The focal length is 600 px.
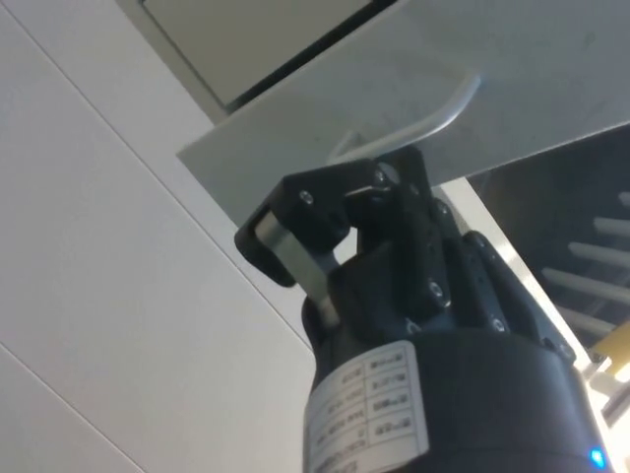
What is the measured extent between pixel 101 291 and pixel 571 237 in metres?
2.218

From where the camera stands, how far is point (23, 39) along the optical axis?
1.009m

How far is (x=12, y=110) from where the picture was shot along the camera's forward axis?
3.359 feet

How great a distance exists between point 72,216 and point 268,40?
85.3cm

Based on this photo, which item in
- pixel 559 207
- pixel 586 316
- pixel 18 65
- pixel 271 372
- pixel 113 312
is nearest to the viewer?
pixel 18 65

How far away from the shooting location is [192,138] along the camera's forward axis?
44.27 inches

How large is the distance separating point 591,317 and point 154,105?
1.991m

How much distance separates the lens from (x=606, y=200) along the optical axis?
2.723m

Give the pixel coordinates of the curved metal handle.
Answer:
[433,120]

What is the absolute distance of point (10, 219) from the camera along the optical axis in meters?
1.051

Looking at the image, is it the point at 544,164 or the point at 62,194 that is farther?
the point at 544,164

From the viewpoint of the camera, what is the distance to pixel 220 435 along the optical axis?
1.247m

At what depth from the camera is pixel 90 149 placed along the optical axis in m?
1.070

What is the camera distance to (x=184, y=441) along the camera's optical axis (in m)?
1.223

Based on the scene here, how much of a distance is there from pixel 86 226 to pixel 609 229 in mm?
2321

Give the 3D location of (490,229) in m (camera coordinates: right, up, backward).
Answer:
(0.514, 0.053, -1.775)

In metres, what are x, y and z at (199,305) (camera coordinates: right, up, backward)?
(-0.232, -0.116, -1.182)

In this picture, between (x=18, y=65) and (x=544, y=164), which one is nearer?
(x=18, y=65)
